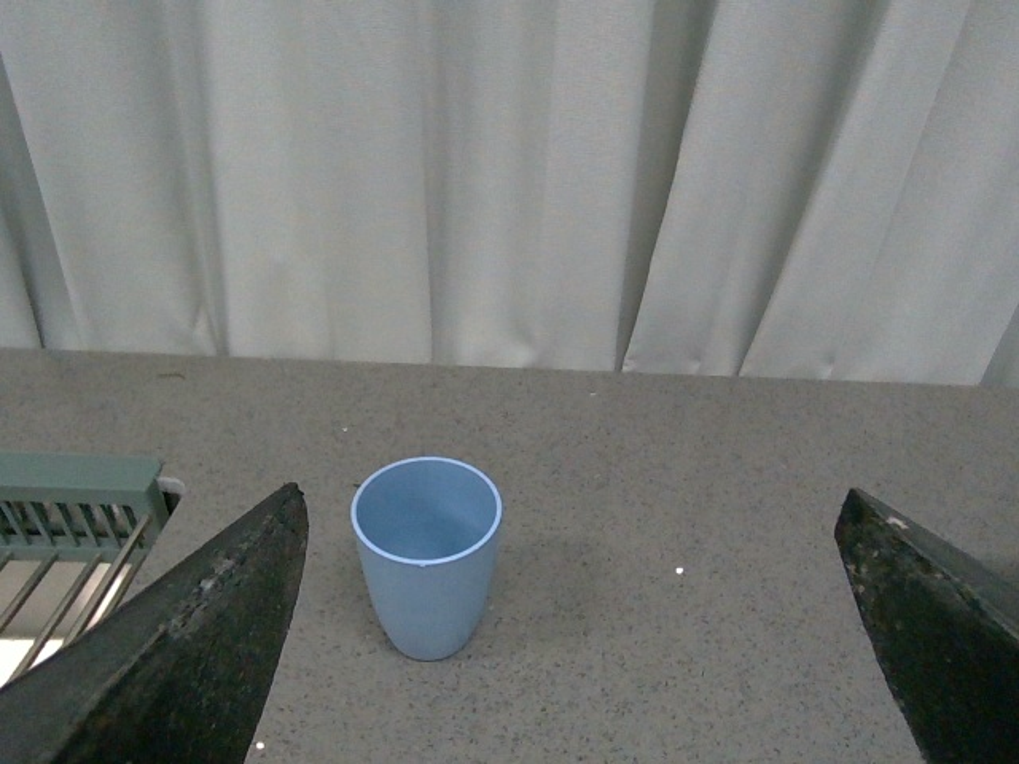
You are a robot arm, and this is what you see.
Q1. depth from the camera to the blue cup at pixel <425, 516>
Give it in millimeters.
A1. The blue cup at pixel <425, 516> sits about 392 mm away.

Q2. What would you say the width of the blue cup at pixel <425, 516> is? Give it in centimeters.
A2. I'd put it at 6.9 cm.

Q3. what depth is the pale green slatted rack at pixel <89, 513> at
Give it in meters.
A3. About 0.494 m from the camera.

